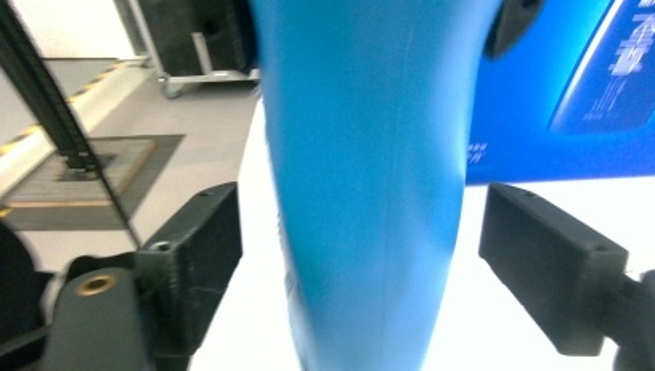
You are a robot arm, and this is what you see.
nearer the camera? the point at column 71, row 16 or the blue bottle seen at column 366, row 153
That would be the blue bottle seen at column 366, row 153.

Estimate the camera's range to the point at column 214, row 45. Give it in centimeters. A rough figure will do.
7 centimeters.

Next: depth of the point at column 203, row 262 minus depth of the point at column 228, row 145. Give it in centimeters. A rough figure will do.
Close to -165 centimeters.

